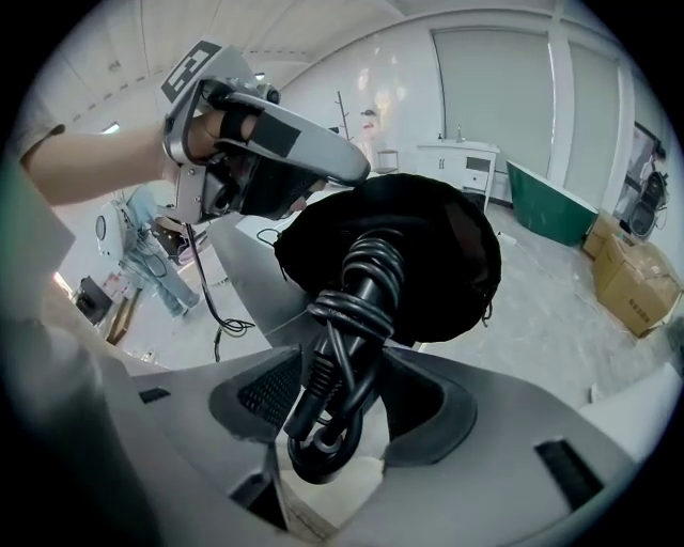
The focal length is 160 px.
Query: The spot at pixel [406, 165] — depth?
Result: approximately 233cm
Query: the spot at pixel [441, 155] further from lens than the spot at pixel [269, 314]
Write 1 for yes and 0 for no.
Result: 1
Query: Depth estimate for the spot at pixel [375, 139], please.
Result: approximately 235cm
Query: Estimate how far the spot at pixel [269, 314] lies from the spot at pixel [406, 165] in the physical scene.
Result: approximately 306cm
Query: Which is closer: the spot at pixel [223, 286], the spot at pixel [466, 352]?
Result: the spot at pixel [466, 352]
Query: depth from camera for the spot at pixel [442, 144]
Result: approximately 148cm
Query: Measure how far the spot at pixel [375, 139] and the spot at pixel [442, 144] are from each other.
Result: approximately 132cm
